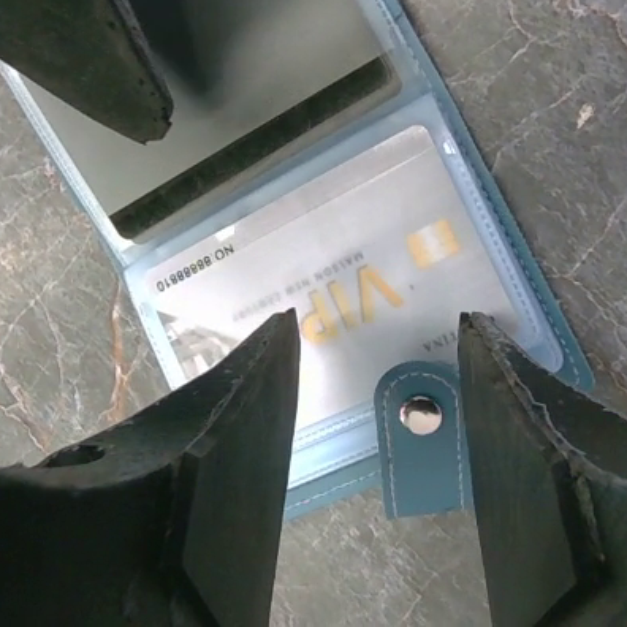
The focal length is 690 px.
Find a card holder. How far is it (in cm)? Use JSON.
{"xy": [311, 200], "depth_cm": 16.5}
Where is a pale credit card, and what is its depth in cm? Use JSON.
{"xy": [357, 254], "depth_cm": 16.3}
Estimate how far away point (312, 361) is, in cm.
16.8
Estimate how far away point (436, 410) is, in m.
0.15
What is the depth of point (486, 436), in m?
0.10
